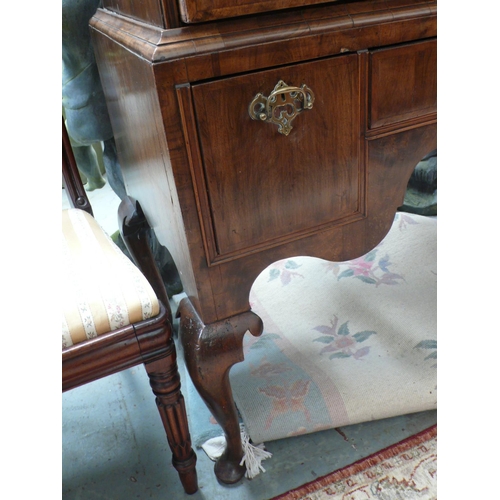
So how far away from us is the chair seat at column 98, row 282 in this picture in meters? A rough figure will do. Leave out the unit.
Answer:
1.5
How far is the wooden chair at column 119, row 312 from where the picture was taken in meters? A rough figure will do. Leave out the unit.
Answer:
1.5
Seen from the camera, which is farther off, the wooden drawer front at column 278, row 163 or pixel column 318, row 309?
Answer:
pixel column 318, row 309
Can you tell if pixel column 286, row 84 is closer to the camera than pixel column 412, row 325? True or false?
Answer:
True.
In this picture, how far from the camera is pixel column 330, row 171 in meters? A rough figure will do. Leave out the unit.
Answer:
1.5
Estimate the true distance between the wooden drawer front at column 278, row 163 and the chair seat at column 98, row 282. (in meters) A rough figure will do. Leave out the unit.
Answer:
0.4
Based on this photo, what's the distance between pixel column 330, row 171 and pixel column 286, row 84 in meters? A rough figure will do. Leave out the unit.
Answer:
0.2
